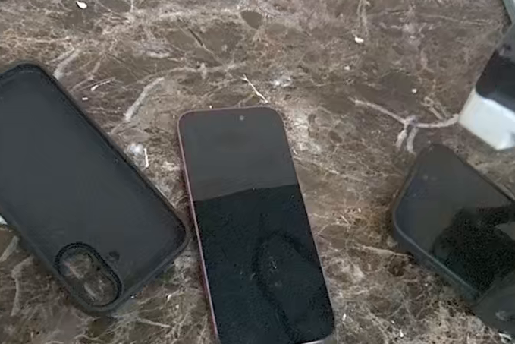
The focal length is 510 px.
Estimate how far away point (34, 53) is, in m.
0.33
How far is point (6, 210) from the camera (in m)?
0.28
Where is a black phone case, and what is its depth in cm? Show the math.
Position in the image: (66, 188)
Opposite edges: (9, 225), (107, 135)
Span in pixels = sqrt((107 - 9)^2 + (225 - 135)^2) = 133 px
True span: about 7.4 cm
Distance from the camera = focal length * true span / span in pixels = 510 * 7.4 / 133 = 28.4 cm
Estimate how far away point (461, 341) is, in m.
0.31
